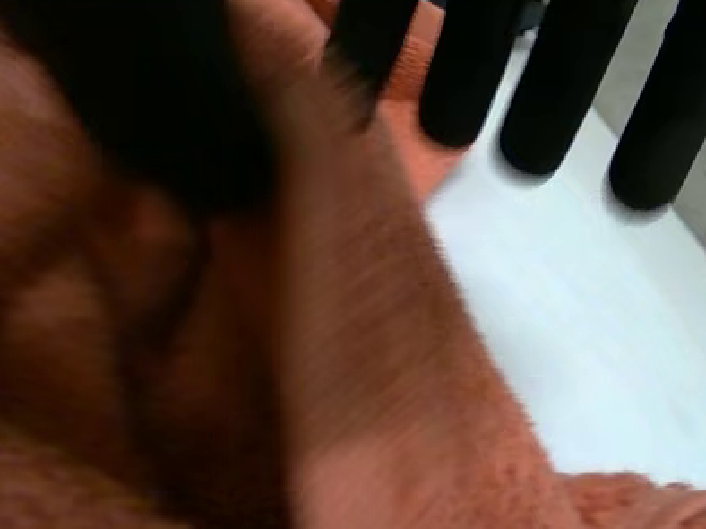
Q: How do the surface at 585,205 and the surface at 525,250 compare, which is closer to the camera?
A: the surface at 525,250
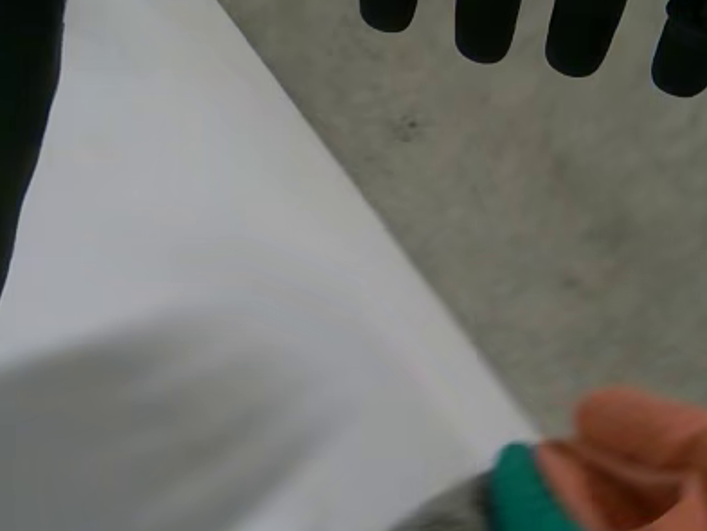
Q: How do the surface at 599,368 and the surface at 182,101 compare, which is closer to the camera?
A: the surface at 182,101
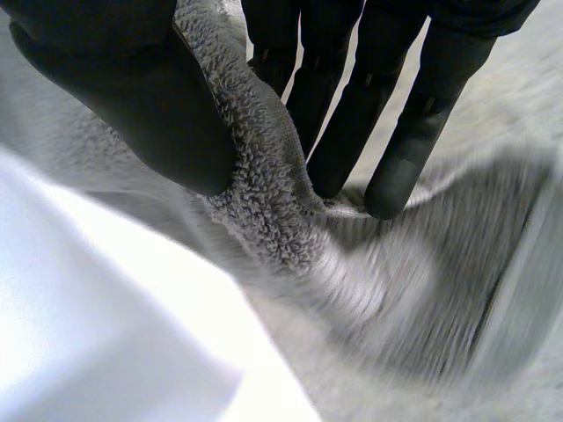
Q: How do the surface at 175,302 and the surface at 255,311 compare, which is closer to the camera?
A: the surface at 175,302
